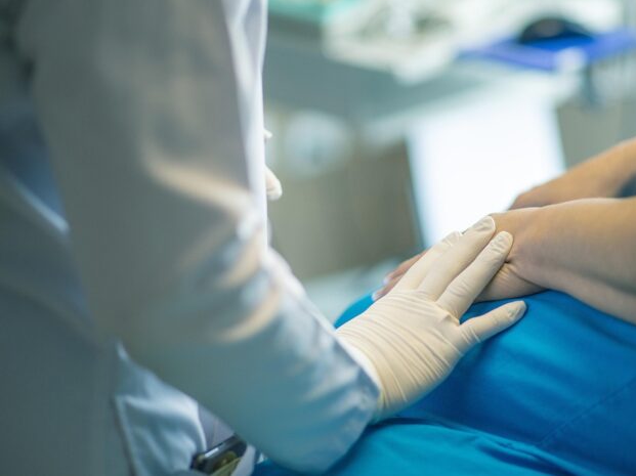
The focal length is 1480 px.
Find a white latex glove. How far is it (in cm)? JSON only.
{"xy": [431, 317], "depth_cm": 111.3}
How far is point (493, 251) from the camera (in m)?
1.161
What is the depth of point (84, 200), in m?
0.924
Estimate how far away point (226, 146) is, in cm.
94.5
